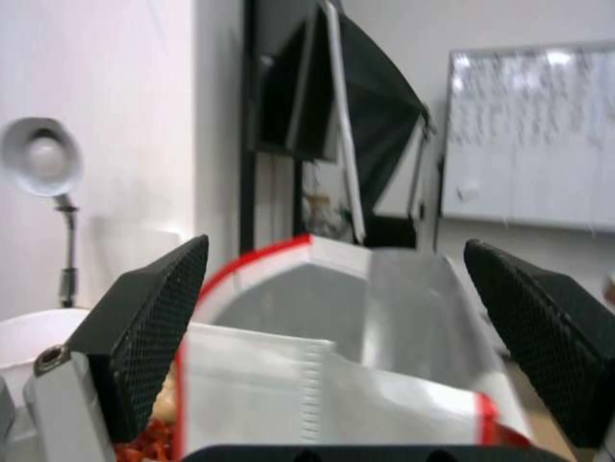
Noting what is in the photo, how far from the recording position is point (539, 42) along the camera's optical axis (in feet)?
6.814

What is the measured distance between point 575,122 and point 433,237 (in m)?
1.026

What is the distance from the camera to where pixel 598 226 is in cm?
195.7

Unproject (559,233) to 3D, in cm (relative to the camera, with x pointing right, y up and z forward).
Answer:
(185.3, -0.5, 226.6)

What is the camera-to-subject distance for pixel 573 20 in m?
2.008

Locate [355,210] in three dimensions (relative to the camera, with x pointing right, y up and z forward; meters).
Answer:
(0.176, 0.063, 1.159)

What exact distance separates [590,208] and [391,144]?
5.417ft

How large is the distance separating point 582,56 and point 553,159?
47.8 cm

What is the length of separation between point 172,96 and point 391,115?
793mm

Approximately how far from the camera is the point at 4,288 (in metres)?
1.004

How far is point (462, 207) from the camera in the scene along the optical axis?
2.175 metres

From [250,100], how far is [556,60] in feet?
6.941

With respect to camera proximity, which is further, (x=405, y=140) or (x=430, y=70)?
(x=430, y=70)

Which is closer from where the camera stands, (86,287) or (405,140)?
(86,287)

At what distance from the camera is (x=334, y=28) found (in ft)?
3.538

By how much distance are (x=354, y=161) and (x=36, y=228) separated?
3.429 feet

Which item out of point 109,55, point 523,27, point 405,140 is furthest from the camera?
point 523,27

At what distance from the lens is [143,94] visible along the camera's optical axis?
811mm

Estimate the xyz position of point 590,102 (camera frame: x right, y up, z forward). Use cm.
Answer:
(174.3, 60.6, 189.7)

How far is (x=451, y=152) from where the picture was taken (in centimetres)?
215.9

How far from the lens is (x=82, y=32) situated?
833mm

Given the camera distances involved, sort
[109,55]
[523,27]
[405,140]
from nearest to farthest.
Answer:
1. [109,55]
2. [405,140]
3. [523,27]

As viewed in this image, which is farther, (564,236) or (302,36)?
(564,236)
